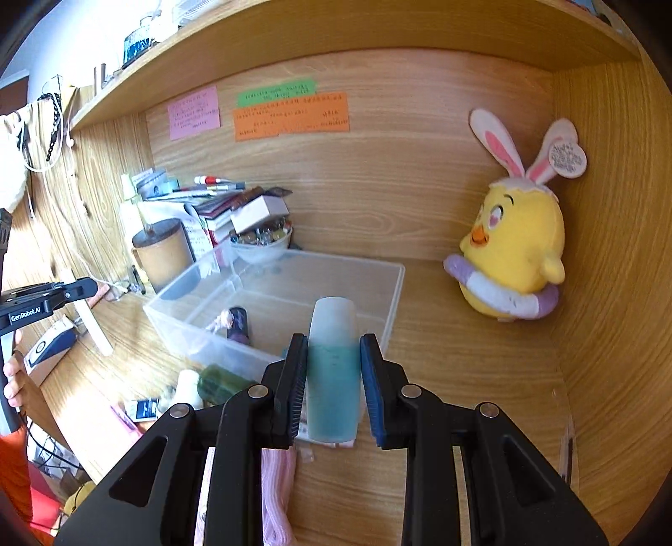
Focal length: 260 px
* **the bin at column 378, row 269/the frosted cap at column 333, row 323 farther from lens:** bin
* **the small dark bottle at column 237, row 321 distance from the frosted cap at column 333, row 323 (inches):** 8
* **distance from camera to the small dark bottle at column 237, row 321 (inches):** 11
* **the yellow bunny plush at column 510, row 252 camera range (inches):** 9
